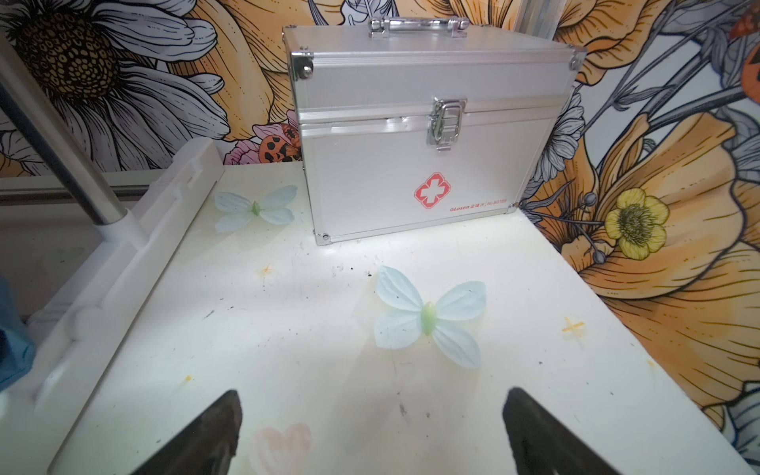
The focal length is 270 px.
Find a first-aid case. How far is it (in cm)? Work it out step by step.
Pixel: (411, 135)
Endpoints: (300, 137), (570, 94)
Size in pixels = sqrt((570 - 300)^2 + (137 - 94)^2) = 273 px
Actual size: about 25.5 cm
Depth = focal length * actual size / size in pixels = 270 * 25.5 / 273 = 25.2 cm
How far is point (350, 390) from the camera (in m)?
0.191
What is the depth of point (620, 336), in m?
0.225
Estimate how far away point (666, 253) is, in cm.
24.6
